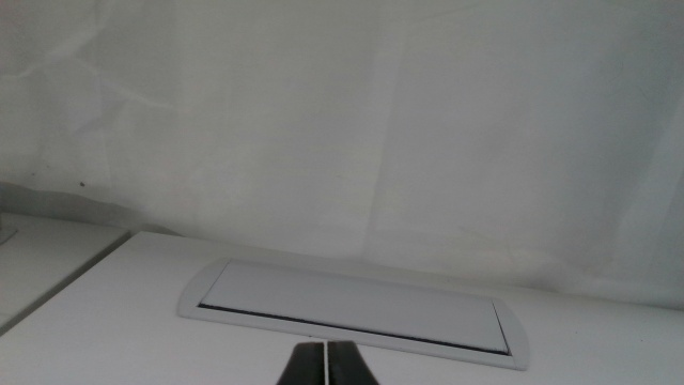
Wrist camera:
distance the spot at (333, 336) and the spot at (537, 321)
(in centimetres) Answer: 22.0 centimetres
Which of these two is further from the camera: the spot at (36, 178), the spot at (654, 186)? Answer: The spot at (36, 178)
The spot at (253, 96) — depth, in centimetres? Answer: 51.9 centimetres
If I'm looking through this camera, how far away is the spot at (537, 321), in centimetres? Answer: 50.4 centimetres
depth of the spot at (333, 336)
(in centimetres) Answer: 43.6 centimetres
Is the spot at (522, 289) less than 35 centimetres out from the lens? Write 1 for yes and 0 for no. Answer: 0
